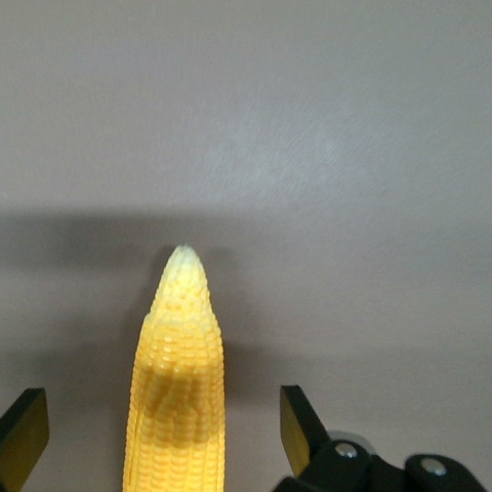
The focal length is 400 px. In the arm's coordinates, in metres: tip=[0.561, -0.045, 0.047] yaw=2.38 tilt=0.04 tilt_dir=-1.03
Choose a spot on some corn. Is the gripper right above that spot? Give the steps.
Corn: pixel (175, 424)
Spot straight below the gripper: (165, 387)
Gap right in the image ≈ 0.005 m
Gap up in the image ≈ -0.016 m
Image right, in the arm's axes = (cos(yaw), sin(yaw)) = (cos(2.38), sin(2.38)) = (-0.724, 0.690)
Image up, in the arm's axes = (-sin(yaw), cos(yaw)) = (-0.690, -0.724)
Move = gap right × image right + gap up × image up = 0.005 × (-0.724, 0.690) + (-0.016) × (-0.690, -0.724) = (0.007, 0.015) m
Goal = tip + move = (0.561, -0.045) + (0.007, 0.015) = (0.568, -0.030) m
Distance to move = √(0.007² + 0.015²) = 0.017 m
Lined up (within 0.02 m)? 0.017 < 0.02, so yes
